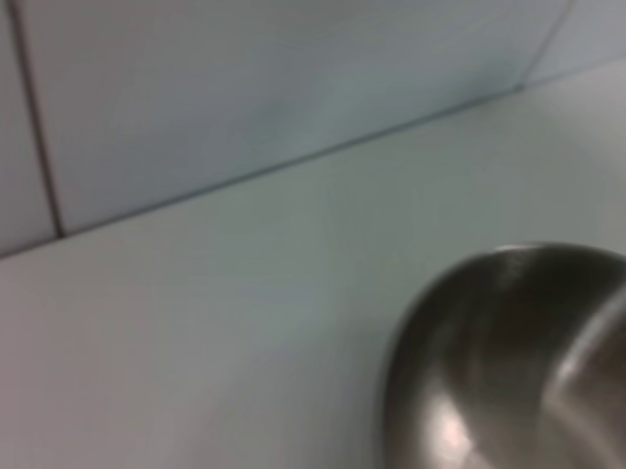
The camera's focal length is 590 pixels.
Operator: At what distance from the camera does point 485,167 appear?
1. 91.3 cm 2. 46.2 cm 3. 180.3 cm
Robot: 2
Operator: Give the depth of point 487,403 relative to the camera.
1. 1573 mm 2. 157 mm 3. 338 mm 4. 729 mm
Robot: 3
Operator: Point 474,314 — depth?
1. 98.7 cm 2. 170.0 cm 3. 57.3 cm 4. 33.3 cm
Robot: 4
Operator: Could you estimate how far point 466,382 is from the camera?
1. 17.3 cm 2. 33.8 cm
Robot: 2
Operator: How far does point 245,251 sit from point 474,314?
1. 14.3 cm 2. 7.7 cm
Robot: 1
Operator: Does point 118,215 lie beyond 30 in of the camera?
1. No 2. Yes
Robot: 1
